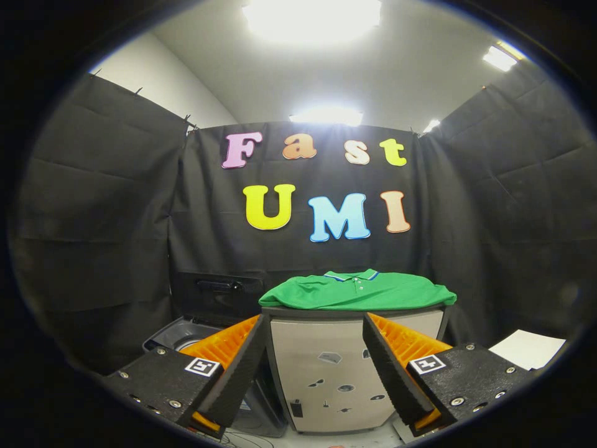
Q1. Which has the larger distance to the camera, the spot at (418, 188) or the spot at (454, 326)?
1: the spot at (454, 326)
2: the spot at (418, 188)
A1. 2

Q2. With the pale cabinet at (331, 373) as zero, what's the depth of the spot at (283, 154)?
1: 245.1 inches
2: 39.6 inches
3: 133.5 inches
4: 72.7 inches
A2. 2

Q3. Depth check: which is nearer the camera, the washing machine at (182, 333) or the spot at (185, 275)?
1: the washing machine at (182, 333)
2: the spot at (185, 275)
A3. 1

Q4. Depth estimate for the folded green polo shirt at (357, 291), please.
1: 9.0 inches
2: 15.6 inches
A4. 2

Q5. how far away is the spot at (333, 229) from the camera in this shot
1: 97.4 inches
2: 10.6 inches
3: 46.4 inches
4: 22.1 inches
A5. 3

Q6. Camera distance of the spot at (308, 196)?
1: 76.9 inches
2: 49.3 inches
A6. 2

Q7. Estimate depth: the spot at (258, 200).
1: 24.7 inches
2: 49.5 inches
3: 12.3 inches
4: 99.2 inches
A7. 2

Q8. distance from the spot at (308, 196) to the pale cabinet at (331, 373)?
1: 42.9 inches
2: 89.3 inches
A8. 1

